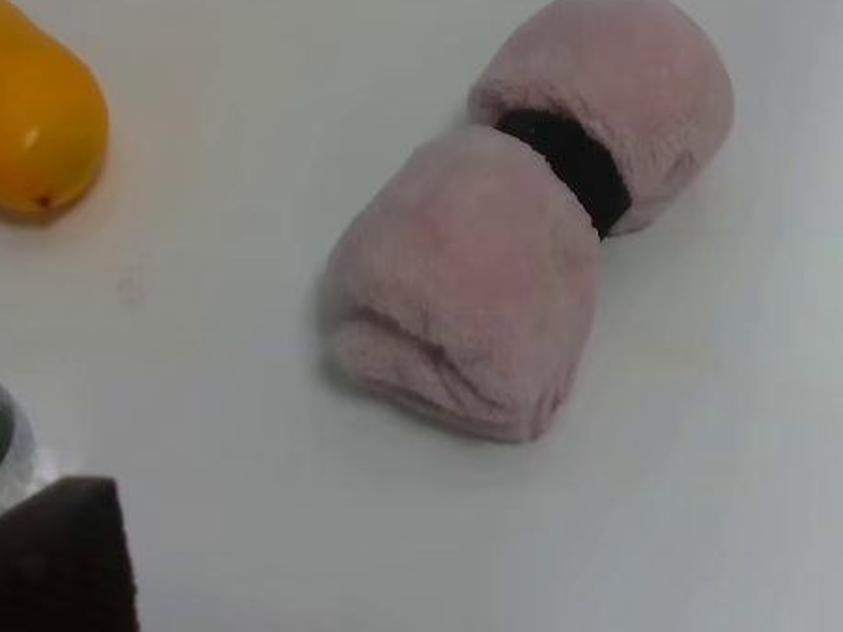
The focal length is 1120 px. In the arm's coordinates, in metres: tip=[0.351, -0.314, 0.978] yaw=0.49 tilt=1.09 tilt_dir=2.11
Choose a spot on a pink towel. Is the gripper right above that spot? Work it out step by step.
Pink towel: pixel (460, 281)
Where the gripper would land: below the image
Offset right in the image ≈ -0.055 m
Offset up in the image ≈ 0.173 m
Image right, in the arm's axes = (cos(yaw), sin(yaw)) = (cos(0.49), sin(0.49)) = (0.882, 0.471)
Image up, in the arm's axes = (-sin(yaw), cos(yaw)) = (-0.471, 0.882)
Move = offset right · image right + offset up · image up = -0.055 · (0.882, 0.471) + 0.173 · (-0.471, 0.882) = (-0.130, 0.127) m
Target = tip + move = (0.351, -0.314) + (-0.130, 0.127) = (0.221, -0.187) m
Length of the move = √((-0.130)² + 0.127²) = 0.182 m
Lined up (within 0.02 m)? 0.182 ≥ 0.02, so no
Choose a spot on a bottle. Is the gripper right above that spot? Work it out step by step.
Bottle: pixel (21, 479)
Where the gripper would land: below the image
Offset right in the image ≈ -0.212 m
Offset up in the image ≈ 0.142 m
Image right, in the arm's axes = (cos(yaw), sin(yaw)) = (cos(0.49), sin(0.49)) = (0.882, 0.471)
Image up, in the arm's axes = (-sin(yaw), cos(yaw)) = (-0.471, 0.882)
Move = offset right · image right + offset up · image up = -0.212 · (0.882, 0.471) + 0.142 · (-0.471, 0.882) = (-0.254, 0.025) m
Target = tip + move = (0.351, -0.314) + (-0.254, 0.025) = (0.097, -0.289) m
Length of the move = √((-0.254)² + 0.025²) = 0.255 m
Lined up (within 0.02 m)? 0.255 ≥ 0.02, so no
